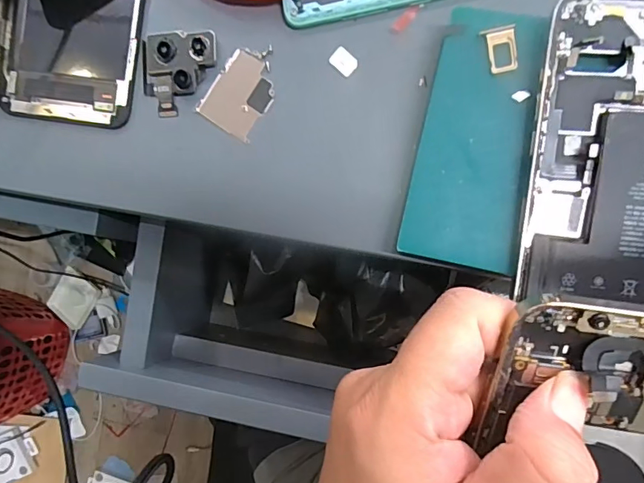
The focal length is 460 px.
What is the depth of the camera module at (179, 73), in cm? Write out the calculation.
Endpoints: (174, 31), (174, 116)
True size ≈ 4.2 cm
Size in pixels = 116 - 31 = 85 px
Depth = focal length × true size / size in pixels = 460 × 4.2 / 85 = 22.7 cm
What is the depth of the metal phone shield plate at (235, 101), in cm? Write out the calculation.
Endpoints: (270, 48), (220, 129)
True size ≈ 4.7 cm
Size in pixels = √((270 - 220)² + (129 - 48)²) = 95 px
Depth = focal length × true size / size in pixels = 460 × 4.7 / 95 = 22.8 cm
